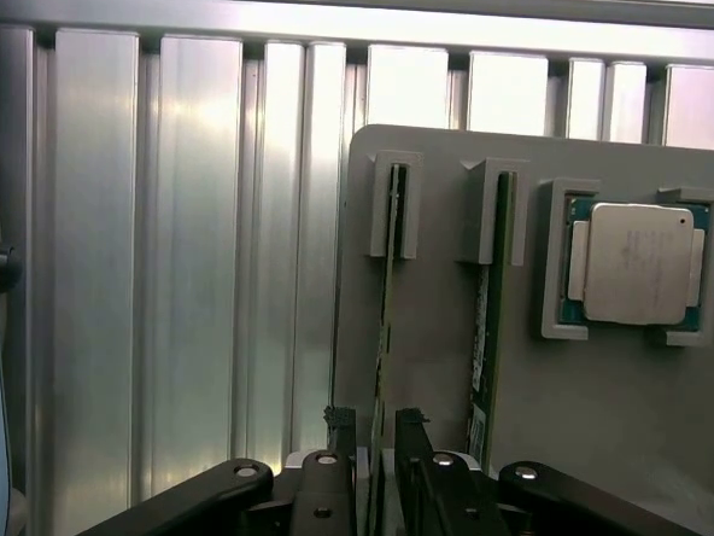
what is distance of the ram at pixel 390,281 to the camera
(in inches) Write numbers in words.
Six inches.

Please report the distance between the lens and the point at 598,368. (in inches) Write numbers in words.
Seven inches.

What's the z-distance of the point at 568,226 from the camera, in inches? Write numbers in words.
Seven inches.

Depth of the grey holder at pixel 435,343 from the viewer, in inches? Write numbers in words.
Seven inches.

Compute the norm of the vector from the point at 297,322 to the grey holder at pixel 435,343. (in inches) Write numbers in words.
Two inches.

Camera distance of the point at 36,461, in inches? Write numbers in words.
Seven inches.

Estimate the true distance between the ram at pixel 390,281 and the point at 292,337. (in inches) Write numbers in words.
Two inches.

